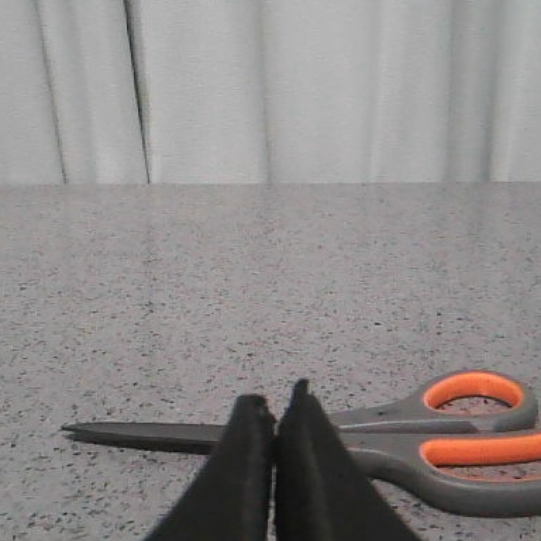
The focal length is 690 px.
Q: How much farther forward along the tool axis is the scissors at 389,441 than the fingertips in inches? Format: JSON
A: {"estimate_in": 4.7}
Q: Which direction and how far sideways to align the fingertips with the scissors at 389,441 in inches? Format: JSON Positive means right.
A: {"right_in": 1.7}
